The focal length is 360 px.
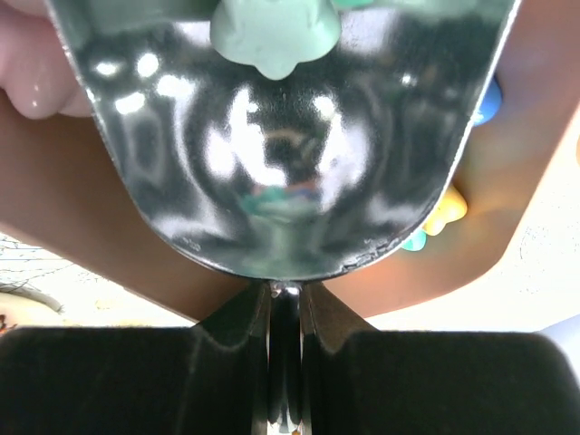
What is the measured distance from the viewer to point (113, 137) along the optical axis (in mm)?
68

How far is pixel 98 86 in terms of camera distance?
6.2 cm

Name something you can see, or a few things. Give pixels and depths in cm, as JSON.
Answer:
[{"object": "metal scoop", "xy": [282, 173], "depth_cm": 8.5}, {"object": "brown tray", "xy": [101, 236], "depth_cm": 7.9}]

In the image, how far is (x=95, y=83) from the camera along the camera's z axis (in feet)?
0.20

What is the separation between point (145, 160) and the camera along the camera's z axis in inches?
2.93

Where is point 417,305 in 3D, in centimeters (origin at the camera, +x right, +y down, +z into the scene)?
(5.0, 3.3, 13.9)

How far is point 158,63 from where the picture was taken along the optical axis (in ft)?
0.22

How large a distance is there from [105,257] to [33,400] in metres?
0.05

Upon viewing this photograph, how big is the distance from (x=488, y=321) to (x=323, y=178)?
33.5cm

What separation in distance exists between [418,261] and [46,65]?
130 mm

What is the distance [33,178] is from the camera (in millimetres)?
65

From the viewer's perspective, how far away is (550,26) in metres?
0.06

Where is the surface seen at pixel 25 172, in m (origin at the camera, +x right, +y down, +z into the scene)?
(-0.048, -0.009, 0.064)

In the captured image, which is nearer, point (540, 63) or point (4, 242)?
point (540, 63)

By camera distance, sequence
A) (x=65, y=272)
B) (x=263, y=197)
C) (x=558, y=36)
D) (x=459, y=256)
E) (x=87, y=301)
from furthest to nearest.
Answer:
(x=87, y=301) > (x=65, y=272) > (x=459, y=256) > (x=263, y=197) > (x=558, y=36)

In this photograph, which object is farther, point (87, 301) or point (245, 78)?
point (87, 301)

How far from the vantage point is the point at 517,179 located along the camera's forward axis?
0.293 feet

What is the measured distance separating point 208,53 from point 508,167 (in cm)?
7.7
